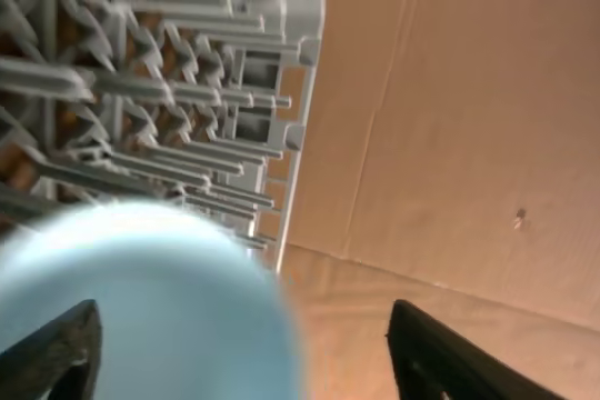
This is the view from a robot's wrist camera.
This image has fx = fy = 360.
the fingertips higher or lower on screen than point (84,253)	Lower.
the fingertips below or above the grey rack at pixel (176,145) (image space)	Below.
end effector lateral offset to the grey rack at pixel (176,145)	Left: 6.7 centimetres.
